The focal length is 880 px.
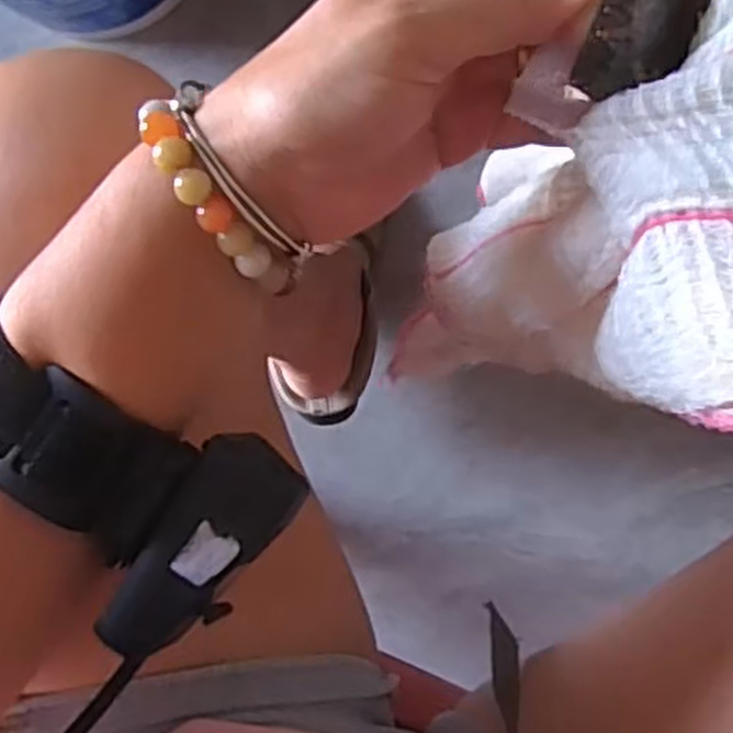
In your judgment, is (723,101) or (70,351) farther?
(70,351)

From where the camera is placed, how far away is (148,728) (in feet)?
1.16

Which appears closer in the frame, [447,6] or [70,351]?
[447,6]

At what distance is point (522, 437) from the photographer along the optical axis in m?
0.78

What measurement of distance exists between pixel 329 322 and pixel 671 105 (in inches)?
17.40

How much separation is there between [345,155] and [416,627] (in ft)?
2.12

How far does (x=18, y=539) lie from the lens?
26.4 centimetres

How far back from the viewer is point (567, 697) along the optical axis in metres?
0.40

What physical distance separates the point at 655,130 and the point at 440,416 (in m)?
0.56

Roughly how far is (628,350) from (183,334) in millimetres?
124

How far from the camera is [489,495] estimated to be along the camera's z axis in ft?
2.56

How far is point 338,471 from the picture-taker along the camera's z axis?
0.78m

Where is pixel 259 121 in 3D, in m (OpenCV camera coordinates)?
(-0.028, -0.064, 0.219)

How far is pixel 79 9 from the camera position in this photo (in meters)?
0.66

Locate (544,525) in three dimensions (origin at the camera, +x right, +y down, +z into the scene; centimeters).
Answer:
(14.9, 12.6, 78.3)

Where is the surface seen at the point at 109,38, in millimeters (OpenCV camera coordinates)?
(-234, -298, 747)

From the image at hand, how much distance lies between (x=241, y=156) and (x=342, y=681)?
259 millimetres

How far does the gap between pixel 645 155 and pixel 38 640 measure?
0.23 meters

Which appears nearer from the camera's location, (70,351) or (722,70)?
(722,70)

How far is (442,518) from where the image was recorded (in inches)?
30.43

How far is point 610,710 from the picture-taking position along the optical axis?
0.38 metres
